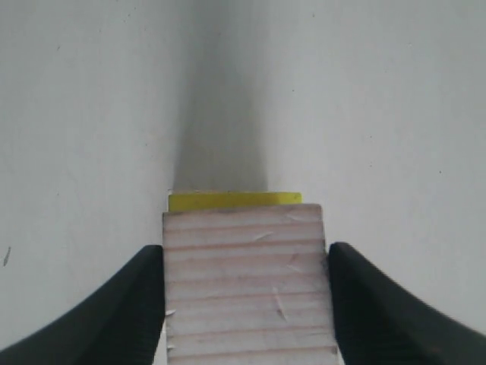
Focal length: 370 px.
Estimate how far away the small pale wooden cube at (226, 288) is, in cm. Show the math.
Real size: about 4.7 cm
Edge pixels: (165, 291), (327, 284)
Size in pixels = sqrt((327 - 165)^2 + (291 - 284)^2) = 162 px
Distance = focal length * real size / size in pixels = 370 * 4.7 / 162 = 10.7 cm
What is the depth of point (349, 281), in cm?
9.9
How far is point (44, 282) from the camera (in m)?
0.277
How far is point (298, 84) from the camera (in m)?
0.335
